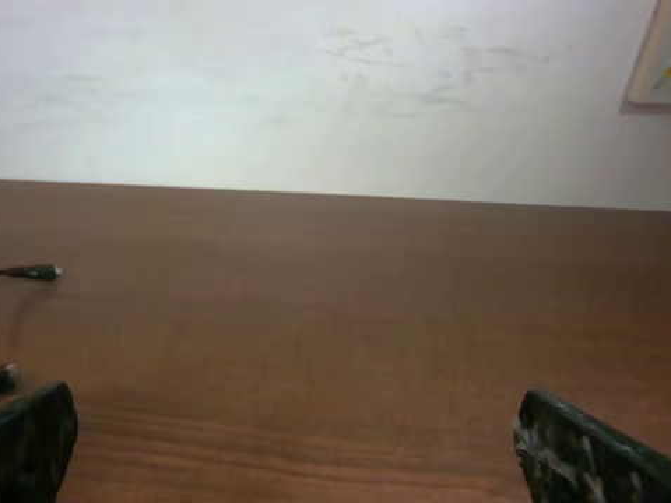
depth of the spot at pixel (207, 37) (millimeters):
526
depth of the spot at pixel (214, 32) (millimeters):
524
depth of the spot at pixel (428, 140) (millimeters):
584
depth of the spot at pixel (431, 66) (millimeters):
541
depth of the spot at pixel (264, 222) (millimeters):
544
